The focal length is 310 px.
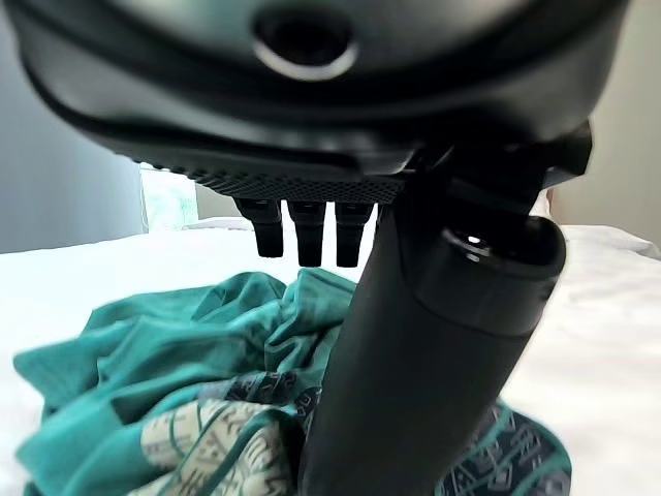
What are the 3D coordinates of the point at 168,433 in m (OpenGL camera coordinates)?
(-0.070, -0.069, -0.125)

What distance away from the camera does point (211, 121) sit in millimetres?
51

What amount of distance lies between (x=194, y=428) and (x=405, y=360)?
10.1 centimetres

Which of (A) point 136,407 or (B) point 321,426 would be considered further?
(A) point 136,407

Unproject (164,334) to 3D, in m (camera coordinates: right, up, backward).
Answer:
(-0.101, -0.041, -0.175)

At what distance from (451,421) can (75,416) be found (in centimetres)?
16.4

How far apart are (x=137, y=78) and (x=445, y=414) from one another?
84 mm

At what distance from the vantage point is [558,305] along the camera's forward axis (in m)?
0.33

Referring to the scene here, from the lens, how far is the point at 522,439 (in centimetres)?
13.1

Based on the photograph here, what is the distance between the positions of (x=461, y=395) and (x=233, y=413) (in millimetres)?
87

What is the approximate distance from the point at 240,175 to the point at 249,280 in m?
0.20

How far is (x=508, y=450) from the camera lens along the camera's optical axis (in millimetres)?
128

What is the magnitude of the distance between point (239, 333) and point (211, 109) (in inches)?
6.23

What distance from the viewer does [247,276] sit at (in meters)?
0.26

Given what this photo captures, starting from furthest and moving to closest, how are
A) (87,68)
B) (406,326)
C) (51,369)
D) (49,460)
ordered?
(51,369) → (49,460) → (406,326) → (87,68)

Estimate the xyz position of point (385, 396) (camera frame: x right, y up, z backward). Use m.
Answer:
(0.009, -0.031, -0.072)

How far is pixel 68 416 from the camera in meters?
0.14

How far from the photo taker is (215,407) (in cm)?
12.4

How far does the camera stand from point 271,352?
18.3 cm

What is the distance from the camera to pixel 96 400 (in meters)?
0.15

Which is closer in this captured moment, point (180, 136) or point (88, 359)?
point (180, 136)

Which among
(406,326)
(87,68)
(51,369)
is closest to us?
(87,68)
